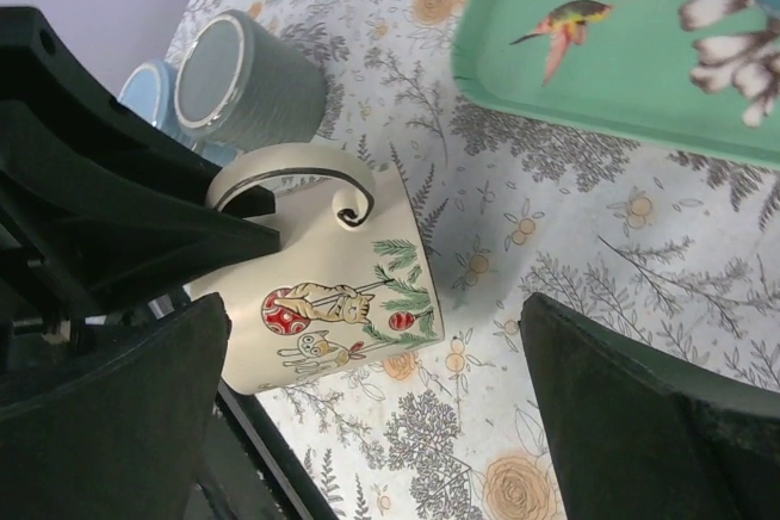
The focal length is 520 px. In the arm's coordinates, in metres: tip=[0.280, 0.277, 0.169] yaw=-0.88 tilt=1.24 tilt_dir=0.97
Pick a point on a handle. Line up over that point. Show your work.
Handle: at (291, 159)
Going straight down, the gripper lands at: (572, 336)
Offset right in the image ≈ -0.045 m
Offset up in the image ≈ 0.060 m
Image right, in the arm's axes = (cos(yaw), sin(yaw)) = (cos(-0.88), sin(-0.88)) = (0.637, -0.771)
Image up, in the arm's axes = (-sin(yaw), cos(yaw)) = (0.771, 0.637)
Move = offset right × image right + offset up × image up = -0.045 × (0.637, -0.771) + 0.060 × (0.771, 0.637) = (0.018, 0.073) m
Goal = tip + move = (0.280, 0.277) + (0.018, 0.073) = (0.298, 0.350) m
Length of the move = √(0.018² + 0.073²) = 0.075 m
Lined up already (within 0.02 m)? 0.075 ≥ 0.02, so no
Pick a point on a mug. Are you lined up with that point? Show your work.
Mug: at (330, 302)
Going straight down, the gripper lands at: (572, 336)
Offset right in the image ≈ -0.069 m
Offset up in the image ≈ 0.013 m
Image right, in the arm's axes = (cos(yaw), sin(yaw)) = (cos(-0.88), sin(-0.88)) = (0.637, -0.771)
Image up, in the arm's axes = (-sin(yaw), cos(yaw)) = (0.771, 0.637)
Move = offset right × image right + offset up × image up = -0.069 × (0.637, -0.771) + 0.013 × (0.771, 0.637) = (-0.034, 0.061) m
Goal = tip + move = (0.280, 0.277) + (-0.034, 0.061) = (0.246, 0.338) m
Length of the move = √((-0.034)² + 0.061²) = 0.070 m
Lined up (within 0.02 m)? 0.070 ≥ 0.02, so no
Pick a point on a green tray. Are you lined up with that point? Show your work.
Green tray: at (621, 91)
Going straight down, the gripper lands at: (572, 336)
Offset right in the image ≈ 0.043 m
Offset up in the image ≈ 0.126 m
Image right, in the arm's axes = (cos(yaw), sin(yaw)) = (cos(-0.88), sin(-0.88)) = (0.637, -0.771)
Image up, in the arm's axes = (-sin(yaw), cos(yaw)) = (0.771, 0.637)
Move = offset right × image right + offset up × image up = 0.043 × (0.637, -0.771) + 0.126 × (0.771, 0.637) = (0.125, 0.047) m
Goal = tip + move = (0.280, 0.277) + (0.125, 0.047) = (0.405, 0.324) m
Length of the move = √(0.125² + 0.047²) = 0.134 m
Lined up (within 0.02 m)? 0.134 ≥ 0.02, so no
